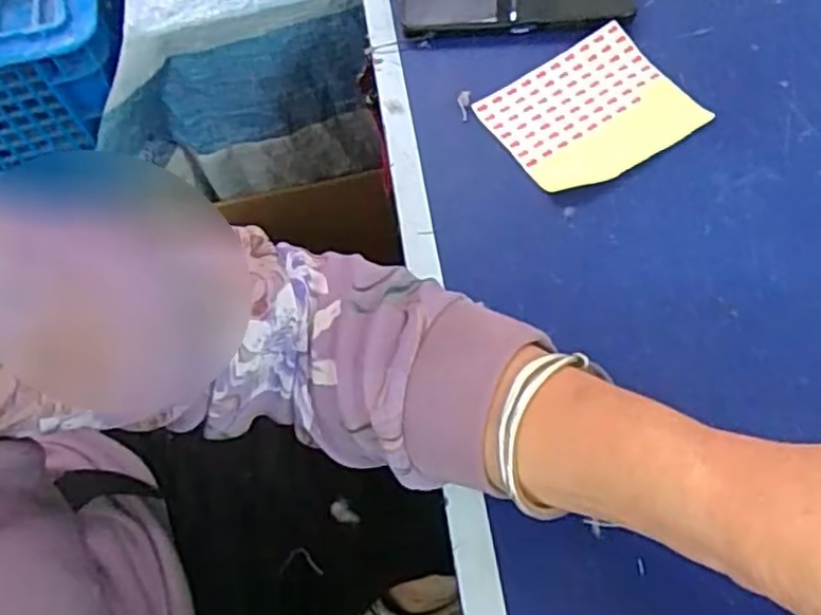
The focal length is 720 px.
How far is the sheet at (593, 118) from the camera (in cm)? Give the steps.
Endpoints: (471, 105), (713, 118)
Real span ≈ 15.8 cm
Apparent span = √((713 − 471)² + (118 − 105)²) = 242 px
Depth = focal length × real span / apparent span = 720 × 15.8 / 242 = 47.0 cm
